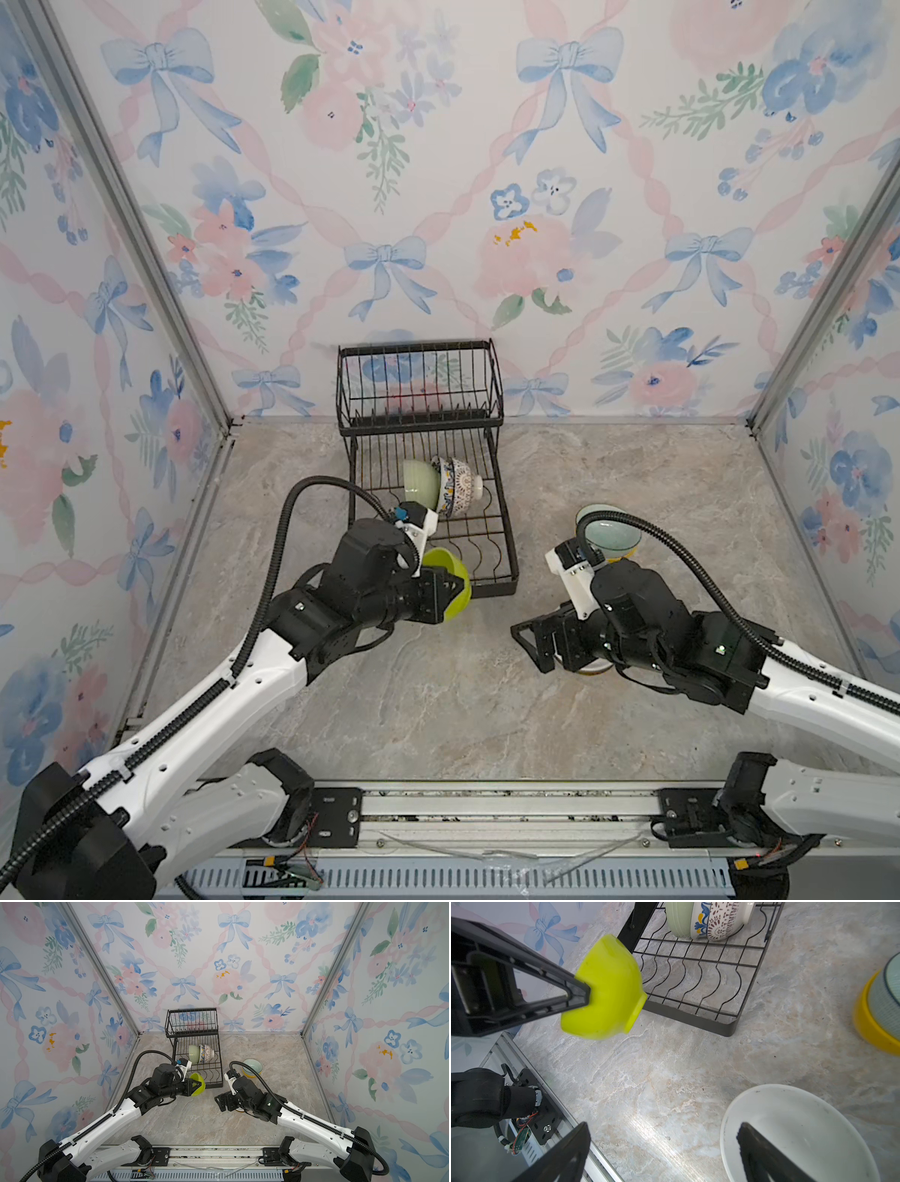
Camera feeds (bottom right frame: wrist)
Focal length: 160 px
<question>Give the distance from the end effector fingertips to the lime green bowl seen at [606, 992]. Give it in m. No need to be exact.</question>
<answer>0.12 m.</answer>
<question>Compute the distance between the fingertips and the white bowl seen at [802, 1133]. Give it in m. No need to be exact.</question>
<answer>roughly 0.22 m</answer>
